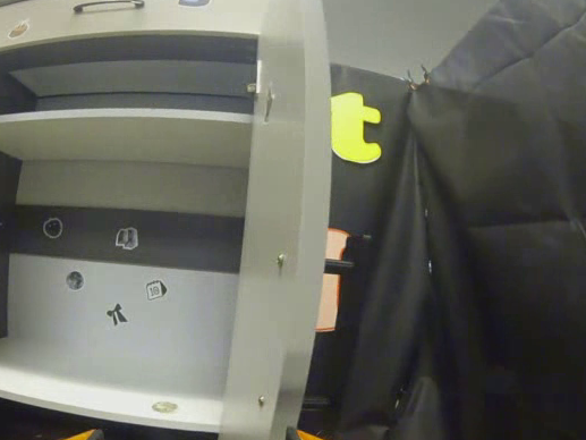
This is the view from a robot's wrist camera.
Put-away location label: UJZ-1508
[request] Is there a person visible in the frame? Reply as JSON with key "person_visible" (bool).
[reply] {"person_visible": false}
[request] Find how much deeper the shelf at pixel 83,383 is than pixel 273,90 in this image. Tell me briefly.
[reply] About 14.3 centimeters.
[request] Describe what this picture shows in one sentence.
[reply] An open light-coloured cabinet with small stickers inside, next to black fabric and a bright yellow letter-t-like shape.
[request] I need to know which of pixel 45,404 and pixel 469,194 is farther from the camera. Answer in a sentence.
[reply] Pixel 469,194, it's more distant.
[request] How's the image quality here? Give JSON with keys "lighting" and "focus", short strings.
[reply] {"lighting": "dim indoor light, dark on the right side", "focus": "slightly soft"}
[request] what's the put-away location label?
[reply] UJZ-1508
